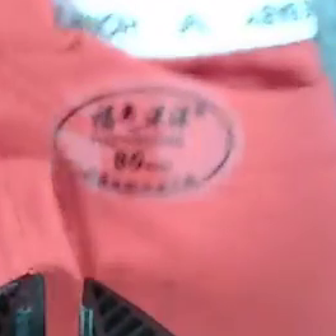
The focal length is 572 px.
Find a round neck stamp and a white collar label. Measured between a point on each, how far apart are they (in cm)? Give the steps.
Round neck stamp: at (144, 141), depth ≈ 13.0 cm
White collar label: at (176, 18), depth ≈ 12.3 cm
Difference across the image ≈ 2.6 cm
Depth difference = 13.0 - 12.3 = 0.7 cm
Distance = sqrt(difference across the image^2 + depth difference^2) = sqrt(2.6^2 + 0.7^2) = 2.7 cm
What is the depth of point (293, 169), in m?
0.134
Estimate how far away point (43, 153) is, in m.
0.131
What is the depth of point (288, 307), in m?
0.141
